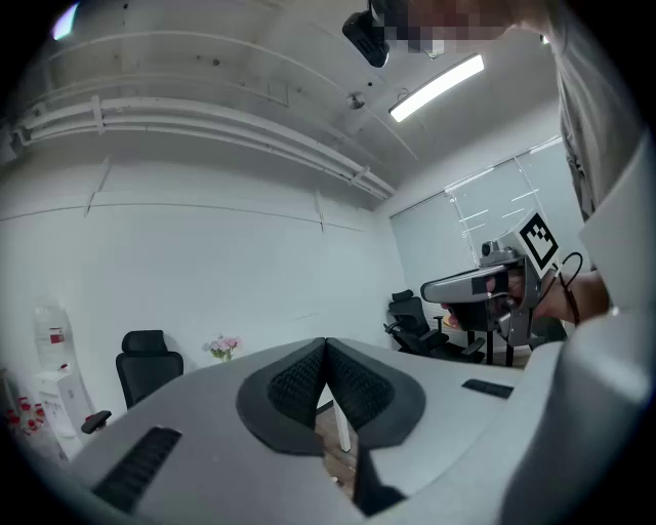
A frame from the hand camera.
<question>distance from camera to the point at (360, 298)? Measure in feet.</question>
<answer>6.2 ft.</answer>
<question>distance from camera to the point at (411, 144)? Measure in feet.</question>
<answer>6.9 ft.</answer>
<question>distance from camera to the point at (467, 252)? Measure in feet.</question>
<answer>5.1 ft.</answer>
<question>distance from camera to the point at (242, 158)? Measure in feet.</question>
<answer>4.6 ft.</answer>
